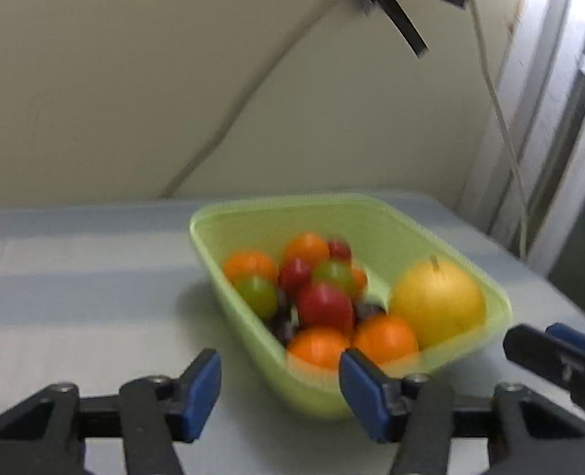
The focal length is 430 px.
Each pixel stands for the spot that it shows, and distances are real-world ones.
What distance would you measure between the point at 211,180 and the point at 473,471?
37.2 centimetres

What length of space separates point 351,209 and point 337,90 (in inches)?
6.67

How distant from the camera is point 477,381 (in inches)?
10.36

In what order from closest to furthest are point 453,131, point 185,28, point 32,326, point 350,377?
point 350,377 < point 32,326 < point 185,28 < point 453,131

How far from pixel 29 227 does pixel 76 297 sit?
0.127 metres

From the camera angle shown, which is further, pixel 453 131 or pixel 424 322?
pixel 453 131

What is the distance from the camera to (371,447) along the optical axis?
209 millimetres

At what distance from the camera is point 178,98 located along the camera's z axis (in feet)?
1.295

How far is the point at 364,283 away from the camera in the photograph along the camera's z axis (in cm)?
29.7

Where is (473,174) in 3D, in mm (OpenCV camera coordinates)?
(270, -96, 599)

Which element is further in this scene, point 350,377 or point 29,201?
point 29,201

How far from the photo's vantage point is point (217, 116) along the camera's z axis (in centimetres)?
42.1

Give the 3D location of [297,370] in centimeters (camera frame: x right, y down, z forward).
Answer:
(0.2, 5.7, 18.0)

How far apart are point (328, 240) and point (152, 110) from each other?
0.699ft

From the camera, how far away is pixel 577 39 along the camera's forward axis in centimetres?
43.9

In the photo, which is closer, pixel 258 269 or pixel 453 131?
pixel 258 269

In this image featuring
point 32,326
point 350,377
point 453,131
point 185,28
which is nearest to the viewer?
point 350,377

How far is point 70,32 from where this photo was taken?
0.316m

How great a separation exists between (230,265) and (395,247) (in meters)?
0.140

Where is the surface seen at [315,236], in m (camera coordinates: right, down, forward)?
(0.017, -0.001, 0.328)

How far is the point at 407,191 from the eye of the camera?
57.6 centimetres

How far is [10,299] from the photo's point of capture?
253mm

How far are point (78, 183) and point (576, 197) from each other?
568 millimetres
